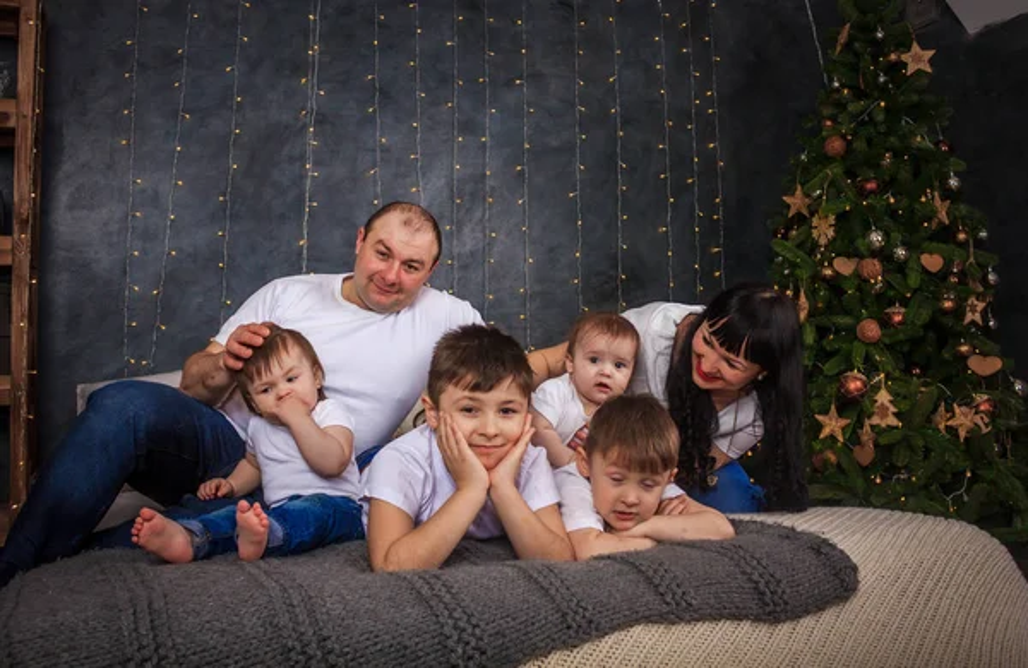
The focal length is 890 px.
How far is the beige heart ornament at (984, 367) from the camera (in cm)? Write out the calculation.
Opposite edges: (967, 363), (1002, 366)
True size ≈ 13.0 cm
Apparent size = √((1002 - 967)² + (366 - 363)²) = 35 px
Distance from the camera = focal length × true size / apparent size = 890 × 13.0 / 35 = 330.6 cm
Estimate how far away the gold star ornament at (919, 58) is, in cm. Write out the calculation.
Opposite edges: (913, 40), (913, 73)
True size ≈ 13.1 cm
Apparent size = 73 - 40 = 33 px
Distance from the camera = focal length × true size / apparent size = 890 × 13.1 / 33 = 353.3 cm
